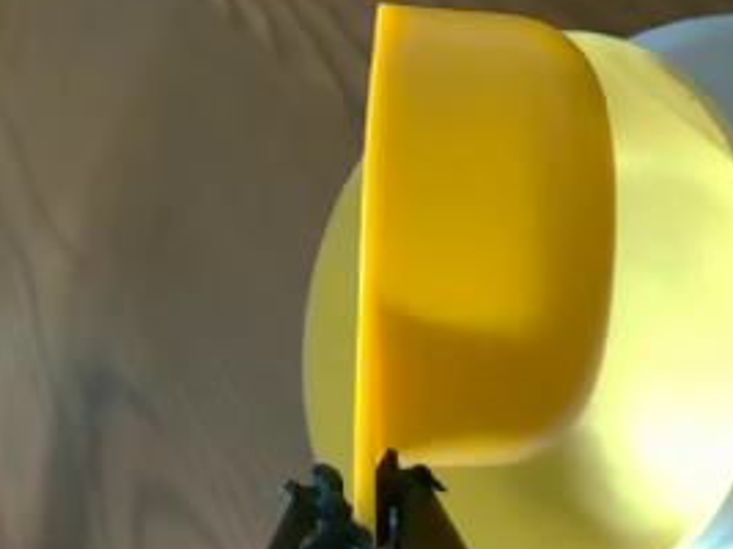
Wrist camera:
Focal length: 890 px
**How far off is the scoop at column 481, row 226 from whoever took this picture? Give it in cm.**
11.0

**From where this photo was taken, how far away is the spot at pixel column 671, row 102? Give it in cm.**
16.8

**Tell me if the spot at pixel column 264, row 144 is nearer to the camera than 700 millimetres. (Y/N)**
Y

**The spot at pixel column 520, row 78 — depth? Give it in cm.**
11.6

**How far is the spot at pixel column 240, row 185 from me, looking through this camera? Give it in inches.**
16.9

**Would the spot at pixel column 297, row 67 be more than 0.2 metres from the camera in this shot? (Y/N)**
Y

